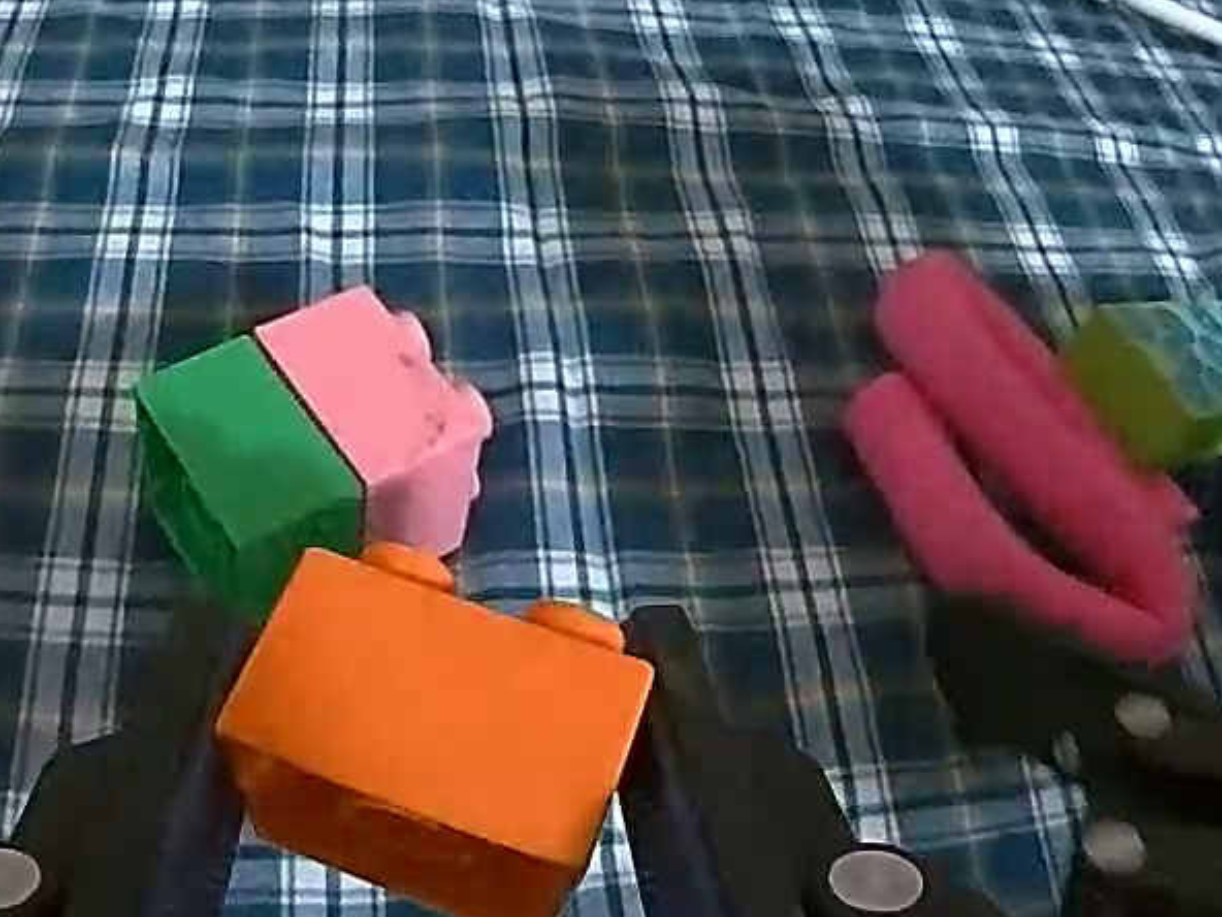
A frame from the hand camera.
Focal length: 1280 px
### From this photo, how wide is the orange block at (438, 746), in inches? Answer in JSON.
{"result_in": 1.2}

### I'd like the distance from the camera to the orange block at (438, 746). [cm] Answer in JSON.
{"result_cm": 9.7}

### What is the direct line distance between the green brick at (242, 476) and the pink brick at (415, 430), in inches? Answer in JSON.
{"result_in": 1.0}

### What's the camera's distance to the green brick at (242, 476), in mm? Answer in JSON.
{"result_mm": 166}

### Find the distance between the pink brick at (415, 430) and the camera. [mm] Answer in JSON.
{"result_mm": 174}

